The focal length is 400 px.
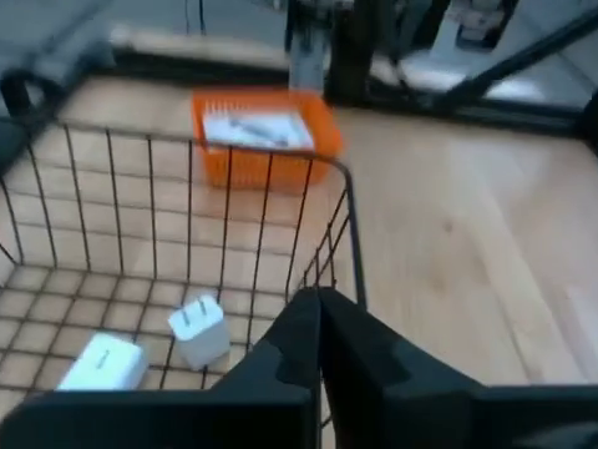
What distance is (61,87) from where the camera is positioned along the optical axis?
1.631 ft

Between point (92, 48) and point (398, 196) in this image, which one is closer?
point (398, 196)

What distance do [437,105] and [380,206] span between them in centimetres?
23.3

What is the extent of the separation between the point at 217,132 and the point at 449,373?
16.35 inches

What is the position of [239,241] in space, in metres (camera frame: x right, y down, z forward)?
(-0.057, 0.016, 0.383)

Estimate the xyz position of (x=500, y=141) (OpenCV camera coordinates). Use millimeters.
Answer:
(282, -117, 584)

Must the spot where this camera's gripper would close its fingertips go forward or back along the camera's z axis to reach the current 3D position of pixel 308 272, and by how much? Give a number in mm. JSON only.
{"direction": "forward", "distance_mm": 258}

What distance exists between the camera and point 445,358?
0.33 metres

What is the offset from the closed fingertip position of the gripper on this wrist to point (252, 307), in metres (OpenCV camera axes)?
(-0.043, 0.048, 0.222)

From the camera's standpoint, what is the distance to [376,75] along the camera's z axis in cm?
61.9

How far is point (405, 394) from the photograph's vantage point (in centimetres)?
5.5

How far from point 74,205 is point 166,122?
0.17m

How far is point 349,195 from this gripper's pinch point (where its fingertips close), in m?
0.16

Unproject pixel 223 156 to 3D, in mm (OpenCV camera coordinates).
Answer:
(-75, -67, 397)

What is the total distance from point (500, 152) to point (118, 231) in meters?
0.49

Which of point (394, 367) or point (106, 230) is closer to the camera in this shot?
point (394, 367)

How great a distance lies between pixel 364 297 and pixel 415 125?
442 mm

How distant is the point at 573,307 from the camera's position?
1.265ft

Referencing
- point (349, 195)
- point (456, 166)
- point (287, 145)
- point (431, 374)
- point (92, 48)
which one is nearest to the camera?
point (431, 374)

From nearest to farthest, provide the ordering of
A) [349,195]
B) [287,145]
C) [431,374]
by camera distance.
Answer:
1. [431,374]
2. [349,195]
3. [287,145]

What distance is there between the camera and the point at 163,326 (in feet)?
1.01

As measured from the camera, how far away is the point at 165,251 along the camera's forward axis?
0.36 meters

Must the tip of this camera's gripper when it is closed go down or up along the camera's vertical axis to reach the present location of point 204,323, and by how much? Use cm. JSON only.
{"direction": "down", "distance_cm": 4.5}

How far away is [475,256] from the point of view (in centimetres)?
41.4

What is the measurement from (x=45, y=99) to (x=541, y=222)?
0.61 m

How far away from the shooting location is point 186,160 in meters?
0.46

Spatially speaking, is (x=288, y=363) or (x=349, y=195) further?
(x=349, y=195)
